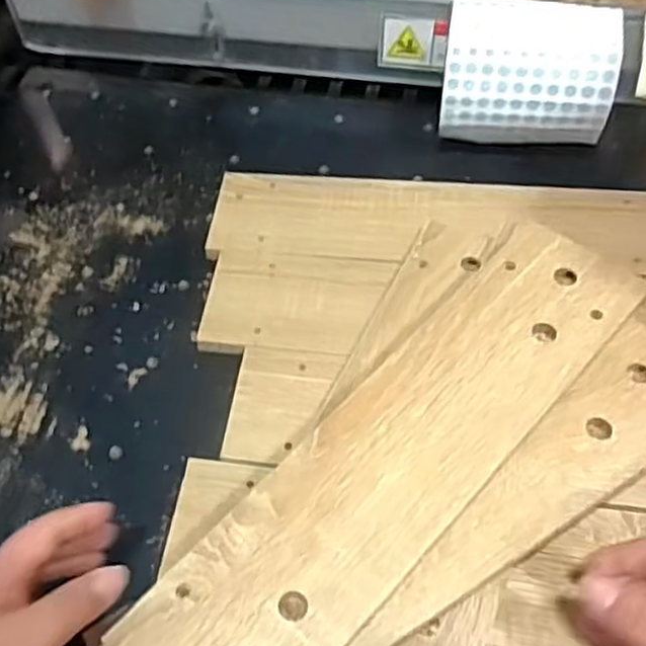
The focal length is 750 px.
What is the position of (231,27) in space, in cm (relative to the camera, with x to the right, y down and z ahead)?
(-8.3, -26.5, 67.9)

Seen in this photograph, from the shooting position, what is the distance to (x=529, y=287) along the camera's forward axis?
0.487 meters

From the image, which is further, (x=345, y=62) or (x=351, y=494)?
(x=345, y=62)

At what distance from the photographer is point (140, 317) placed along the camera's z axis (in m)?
0.571

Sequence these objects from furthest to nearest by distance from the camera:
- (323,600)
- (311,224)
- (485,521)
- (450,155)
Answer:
(450,155), (311,224), (485,521), (323,600)

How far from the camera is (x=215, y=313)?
557mm

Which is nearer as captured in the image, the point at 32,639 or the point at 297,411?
the point at 32,639

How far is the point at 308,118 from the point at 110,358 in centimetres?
30.5

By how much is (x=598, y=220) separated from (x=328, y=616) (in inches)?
15.19

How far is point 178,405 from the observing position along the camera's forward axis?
1.692 feet

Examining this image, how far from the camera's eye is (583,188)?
0.625m

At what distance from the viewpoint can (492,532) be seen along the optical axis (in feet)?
1.324

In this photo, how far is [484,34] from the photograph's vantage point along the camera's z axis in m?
0.599

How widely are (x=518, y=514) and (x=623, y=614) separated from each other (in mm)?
83

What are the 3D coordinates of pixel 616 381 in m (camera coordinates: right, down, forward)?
(0.175, 0.035, 0.457)

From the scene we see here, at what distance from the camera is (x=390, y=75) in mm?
694

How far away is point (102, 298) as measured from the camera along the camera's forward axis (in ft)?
1.908

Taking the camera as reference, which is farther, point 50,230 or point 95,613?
point 50,230

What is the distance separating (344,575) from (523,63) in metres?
0.425

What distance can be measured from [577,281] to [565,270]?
0.038 ft

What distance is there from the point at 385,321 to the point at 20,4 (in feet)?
1.539

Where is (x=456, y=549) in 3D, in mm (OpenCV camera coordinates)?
(71, 120, 397)

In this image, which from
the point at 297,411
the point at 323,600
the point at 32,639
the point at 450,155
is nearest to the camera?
the point at 32,639
